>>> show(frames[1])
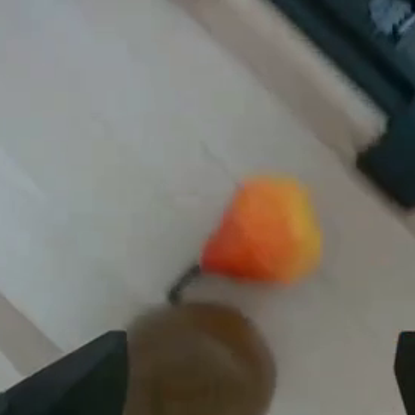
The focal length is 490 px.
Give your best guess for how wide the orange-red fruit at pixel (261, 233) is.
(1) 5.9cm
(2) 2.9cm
2
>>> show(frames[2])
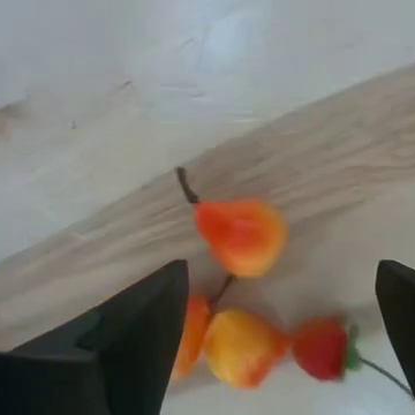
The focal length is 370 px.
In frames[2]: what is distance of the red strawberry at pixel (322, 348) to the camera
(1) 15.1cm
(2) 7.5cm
1
